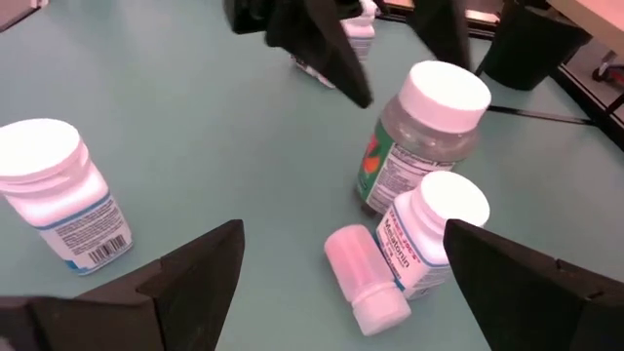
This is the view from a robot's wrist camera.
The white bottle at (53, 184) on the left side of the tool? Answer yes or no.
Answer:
Yes
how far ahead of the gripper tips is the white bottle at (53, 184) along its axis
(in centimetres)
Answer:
3.7
